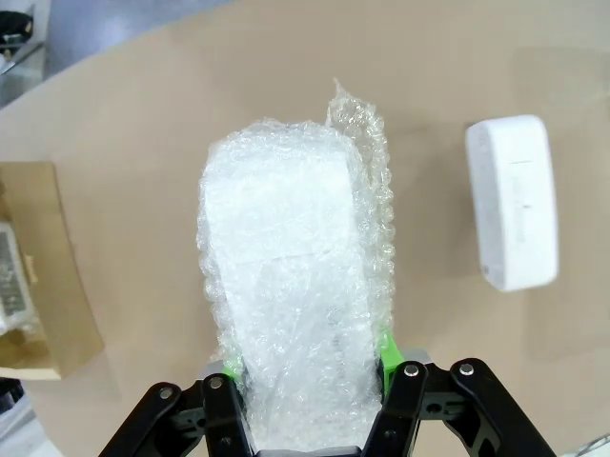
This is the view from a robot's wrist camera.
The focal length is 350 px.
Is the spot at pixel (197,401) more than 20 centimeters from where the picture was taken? no
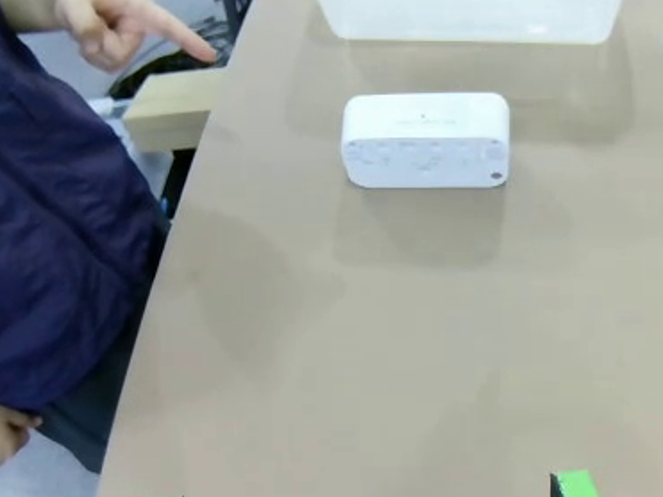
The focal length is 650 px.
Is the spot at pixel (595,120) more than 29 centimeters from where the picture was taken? yes
